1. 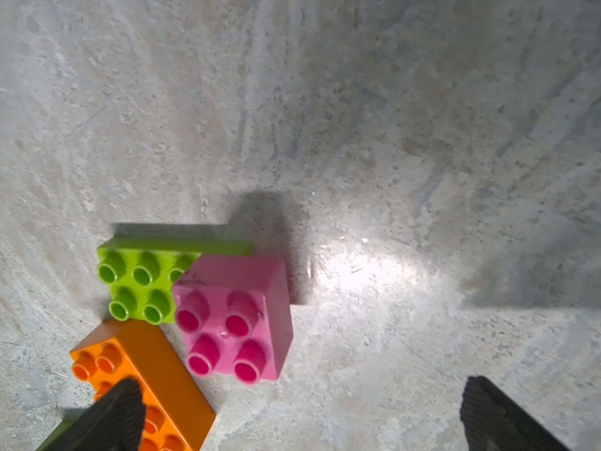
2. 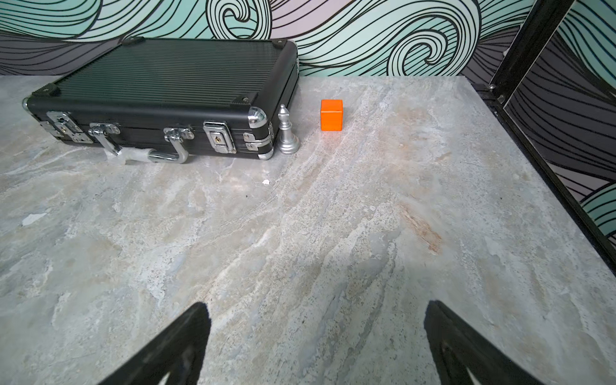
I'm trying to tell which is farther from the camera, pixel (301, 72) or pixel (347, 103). pixel (301, 72)
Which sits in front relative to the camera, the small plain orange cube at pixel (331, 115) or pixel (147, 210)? pixel (147, 210)
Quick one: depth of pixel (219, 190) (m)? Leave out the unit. 0.246
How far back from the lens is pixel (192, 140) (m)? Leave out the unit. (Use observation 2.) 0.250
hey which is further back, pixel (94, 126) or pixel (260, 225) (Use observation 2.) pixel (94, 126)
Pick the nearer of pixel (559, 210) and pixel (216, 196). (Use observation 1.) pixel (559, 210)
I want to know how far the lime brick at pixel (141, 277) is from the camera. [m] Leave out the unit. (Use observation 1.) 0.133
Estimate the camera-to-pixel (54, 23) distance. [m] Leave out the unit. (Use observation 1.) 0.115
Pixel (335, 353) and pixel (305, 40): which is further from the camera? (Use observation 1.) pixel (335, 353)
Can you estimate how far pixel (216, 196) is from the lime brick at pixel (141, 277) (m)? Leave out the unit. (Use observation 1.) 0.044
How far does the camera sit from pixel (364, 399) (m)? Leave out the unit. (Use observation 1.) 0.145
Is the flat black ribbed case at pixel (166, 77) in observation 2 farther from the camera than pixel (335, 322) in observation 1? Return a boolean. true
